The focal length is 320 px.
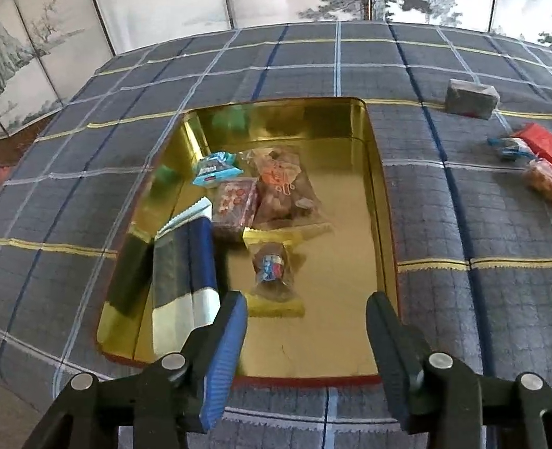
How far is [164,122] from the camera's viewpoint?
1.253 feet

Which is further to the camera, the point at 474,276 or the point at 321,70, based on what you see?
the point at 321,70

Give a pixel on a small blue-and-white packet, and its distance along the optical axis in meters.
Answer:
[215, 169], 0.267 meters

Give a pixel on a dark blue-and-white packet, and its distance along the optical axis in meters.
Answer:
(186, 276), 0.203 meters

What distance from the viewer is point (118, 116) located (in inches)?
16.67

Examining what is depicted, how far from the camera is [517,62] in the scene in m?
0.395

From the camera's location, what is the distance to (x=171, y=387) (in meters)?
0.070

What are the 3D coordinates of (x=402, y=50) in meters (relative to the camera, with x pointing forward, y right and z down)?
(0.431, 0.196, -0.279)

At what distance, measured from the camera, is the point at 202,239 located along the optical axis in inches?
8.58

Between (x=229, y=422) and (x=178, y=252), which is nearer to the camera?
(x=229, y=422)

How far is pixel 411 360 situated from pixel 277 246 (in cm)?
14.6

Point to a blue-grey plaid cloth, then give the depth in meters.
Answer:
(491,271), 0.194 meters

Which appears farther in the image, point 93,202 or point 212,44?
point 212,44

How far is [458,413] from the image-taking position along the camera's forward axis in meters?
0.053

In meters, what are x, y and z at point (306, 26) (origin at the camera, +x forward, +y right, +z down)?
(0.543, 0.052, -0.387)

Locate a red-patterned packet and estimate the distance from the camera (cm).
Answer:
(235, 203), 24.1 cm

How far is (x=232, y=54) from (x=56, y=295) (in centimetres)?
45.5

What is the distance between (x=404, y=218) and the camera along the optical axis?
23.6cm

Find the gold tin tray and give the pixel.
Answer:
(376, 198)

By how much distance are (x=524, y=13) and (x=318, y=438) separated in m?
1.401

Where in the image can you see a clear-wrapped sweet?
(274,271)

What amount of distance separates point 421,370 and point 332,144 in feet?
0.847

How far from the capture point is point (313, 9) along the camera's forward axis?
2.966 feet
